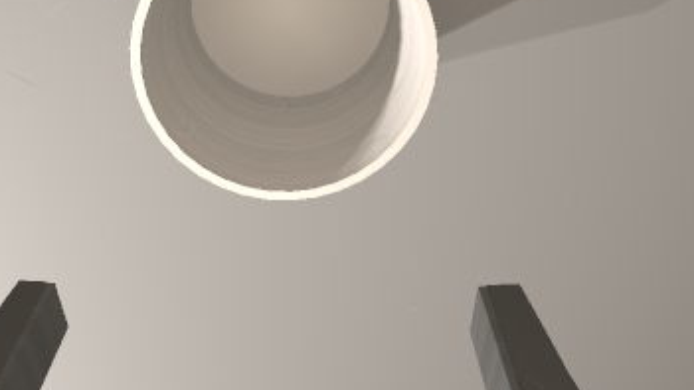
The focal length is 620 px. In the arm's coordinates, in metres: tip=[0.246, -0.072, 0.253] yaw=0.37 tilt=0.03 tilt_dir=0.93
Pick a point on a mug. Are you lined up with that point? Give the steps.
Mug: at (273, 44)
Going straight down, the gripper lands at: (287, 41)
Error right in the picture ≈ -0.006 m
Error up in the picture ≈ -0.001 m
Picture right, in the arm's axes = (cos(yaw), sin(yaw)) = (cos(0.37), sin(0.37)) = (0.932, 0.362)
Picture up, in the arm's axes = (-sin(yaw), cos(yaw)) = (-0.362, 0.932)
Move = error right × picture right + error up × picture up = -0.006 × (0.932, 0.362) + (-0.001) × (-0.362, 0.932) = (-0.005, -0.003) m
Goal = tip + move = (0.246, -0.072) + (-0.005, -0.003) = (0.241, -0.075) m
Distance to move = √((-0.005)² + (-0.003)²) = 0.006 m
Lined up (within 0.02 m)? 0.006 < 0.02, so yes
